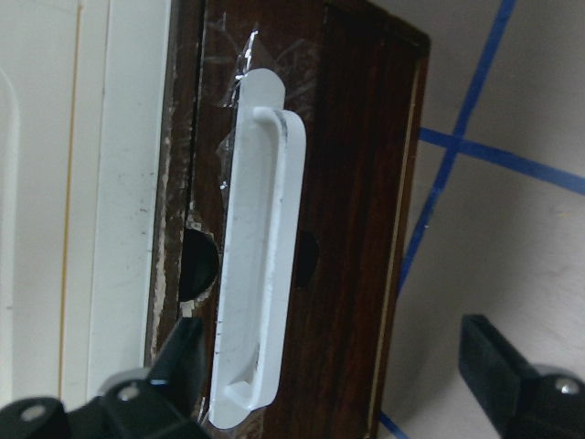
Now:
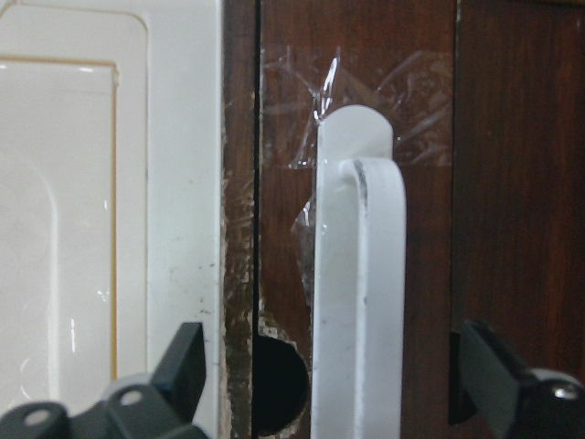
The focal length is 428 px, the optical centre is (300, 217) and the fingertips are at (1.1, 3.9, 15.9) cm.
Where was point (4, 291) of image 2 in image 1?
out of view
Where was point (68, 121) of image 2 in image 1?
[37, 35]
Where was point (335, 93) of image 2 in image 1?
[252, 56]
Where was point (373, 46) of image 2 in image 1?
[276, 27]
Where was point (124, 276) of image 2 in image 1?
[79, 177]
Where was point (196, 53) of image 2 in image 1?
out of view
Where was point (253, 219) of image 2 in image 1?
[191, 141]
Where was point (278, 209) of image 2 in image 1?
[208, 136]
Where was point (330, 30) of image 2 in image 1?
[252, 8]
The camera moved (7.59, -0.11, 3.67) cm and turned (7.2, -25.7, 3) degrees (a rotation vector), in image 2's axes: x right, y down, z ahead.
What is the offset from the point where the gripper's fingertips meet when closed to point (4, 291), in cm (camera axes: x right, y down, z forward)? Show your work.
Match in image 1: out of view, so can't triangulate
Estimated depth ~ 16.1 cm
Right of the camera = (x - centre x) * depth / focal length = (4 - 300) * 16.1 / 428 = -11.1 cm
Down from the camera = (y - centre y) * depth / focal length = (291 - 217) * 16.1 / 428 = 2.8 cm
From the fingertips = (right, down, depth) - fingertips = (-11.1, 2.8, 16.1) - (1.1, 3.9, 15.9) = (-12.2, -1.1, 0.2) cm
Between the fingers? no
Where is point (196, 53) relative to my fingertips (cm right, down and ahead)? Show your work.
Match in image 1: out of view, so can't triangulate
Estimated depth ~ 16.7 cm
Right of the camera = (x - centre x) * depth / focal length = (196 - 300) * 16.7 / 428 = -4.1 cm
Down from the camera = (y - centre y) * depth / focal length = (53 - 217) * 16.7 / 428 = -6.4 cm
From the fingertips = (right, down, depth) - fingertips = (-4.1, -6.4, 16.7) - (1.1, 3.9, 15.9) = (-5.2, -10.3, 0.8) cm
Between the fingers? no
